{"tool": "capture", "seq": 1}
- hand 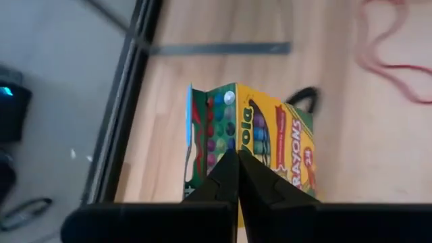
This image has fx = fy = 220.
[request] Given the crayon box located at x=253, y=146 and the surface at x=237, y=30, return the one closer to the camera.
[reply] crayon box located at x=253, y=146
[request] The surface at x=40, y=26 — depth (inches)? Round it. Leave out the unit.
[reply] 79
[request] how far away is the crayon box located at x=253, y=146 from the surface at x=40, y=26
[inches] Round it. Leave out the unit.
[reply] 106
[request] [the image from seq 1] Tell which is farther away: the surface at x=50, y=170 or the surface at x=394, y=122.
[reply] surface at x=50, y=170
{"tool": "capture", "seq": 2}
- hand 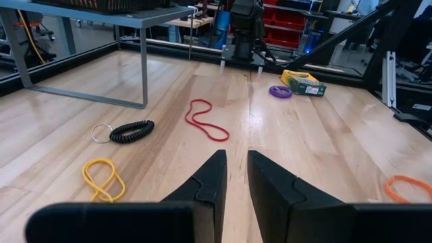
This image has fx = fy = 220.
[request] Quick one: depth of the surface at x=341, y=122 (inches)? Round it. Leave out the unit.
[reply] 16
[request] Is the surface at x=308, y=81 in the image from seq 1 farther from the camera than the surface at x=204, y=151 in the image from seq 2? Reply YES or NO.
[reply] NO
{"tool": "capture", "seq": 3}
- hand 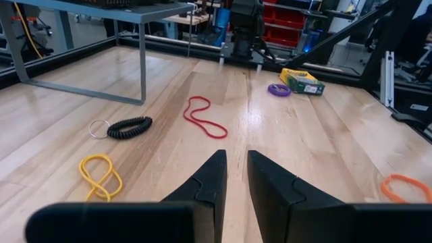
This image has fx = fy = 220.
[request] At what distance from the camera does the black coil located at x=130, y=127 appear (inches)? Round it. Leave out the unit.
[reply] 12
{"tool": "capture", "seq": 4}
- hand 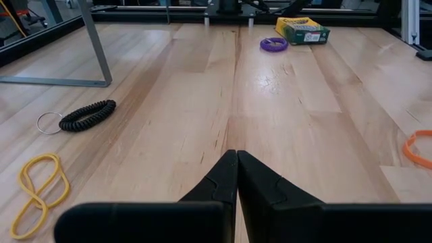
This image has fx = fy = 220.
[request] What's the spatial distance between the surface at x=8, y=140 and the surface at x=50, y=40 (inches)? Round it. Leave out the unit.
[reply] 13
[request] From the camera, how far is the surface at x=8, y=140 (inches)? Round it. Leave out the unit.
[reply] 9
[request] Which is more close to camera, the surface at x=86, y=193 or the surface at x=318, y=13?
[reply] surface at x=86, y=193
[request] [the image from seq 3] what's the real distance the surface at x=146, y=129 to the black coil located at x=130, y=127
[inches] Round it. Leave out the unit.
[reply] 1
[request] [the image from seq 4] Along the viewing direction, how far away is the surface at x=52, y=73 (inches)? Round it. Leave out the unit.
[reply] 14
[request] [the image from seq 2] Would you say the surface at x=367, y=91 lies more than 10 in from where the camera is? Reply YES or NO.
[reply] YES
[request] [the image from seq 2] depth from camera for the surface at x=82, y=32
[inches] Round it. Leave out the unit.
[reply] 123
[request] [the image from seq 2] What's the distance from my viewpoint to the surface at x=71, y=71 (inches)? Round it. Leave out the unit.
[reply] 18
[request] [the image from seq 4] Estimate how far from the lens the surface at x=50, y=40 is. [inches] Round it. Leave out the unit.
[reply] 18
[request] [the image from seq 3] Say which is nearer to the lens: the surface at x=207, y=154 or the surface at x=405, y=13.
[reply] surface at x=207, y=154
